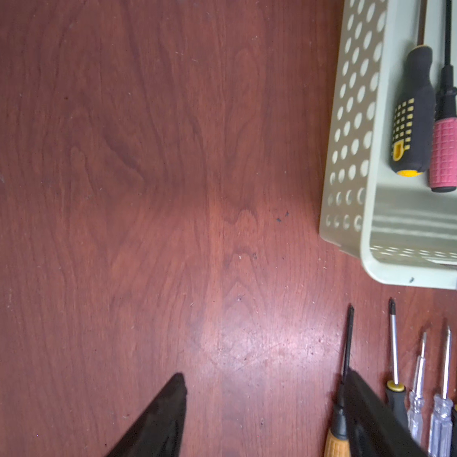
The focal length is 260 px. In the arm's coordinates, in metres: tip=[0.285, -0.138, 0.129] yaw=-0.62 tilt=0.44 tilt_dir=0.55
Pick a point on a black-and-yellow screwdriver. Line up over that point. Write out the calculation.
Black-and-yellow screwdriver: pixel (413, 122)
Spot straight below the gripper: (238, 291)
Gap right in the picture ~ 0.136 m
Gap up in the picture ~ 0.125 m
Picture right, in the arm's axes = (cos(yaw), sin(yaw)) = (cos(-0.62), sin(-0.62)) = (0.814, -0.581)
Picture up, in the arm's axes = (-sin(yaw), cos(yaw)) = (0.581, 0.814)
Move = gap right * picture right + gap up * picture up = 0.136 * (0.814, -0.581) + 0.125 * (0.581, 0.814) = (0.183, 0.023) m
Target = tip + move = (0.285, -0.138) + (0.183, 0.023) = (0.468, -0.115) m
Length of the move = sqrt(0.183**2 + 0.023**2) = 0.184 m
Lined up already (within 0.02 m)? 0.184 >= 0.02, so no
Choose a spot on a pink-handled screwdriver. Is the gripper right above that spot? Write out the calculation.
Pink-handled screwdriver: pixel (446, 134)
Spot straight below the gripper: (238, 291)
Gap right in the picture ~ 0.171 m
Gap up in the picture ~ 0.121 m
Picture right, in the arm's axes = (cos(yaw), sin(yaw)) = (cos(-0.62), sin(-0.62)) = (0.814, -0.581)
Picture up, in the arm's axes = (-sin(yaw), cos(yaw)) = (0.581, 0.814)
Move = gap right * picture right + gap up * picture up = 0.171 * (0.814, -0.581) + 0.121 * (0.581, 0.814) = (0.209, -0.001) m
Target = tip + move = (0.285, -0.138) + (0.209, -0.001) = (0.494, -0.139) m
Length of the move = sqrt(0.209**2 + (-0.001)**2) = 0.209 m
Lined up (within 0.02 m)? 0.209 >= 0.02, so no
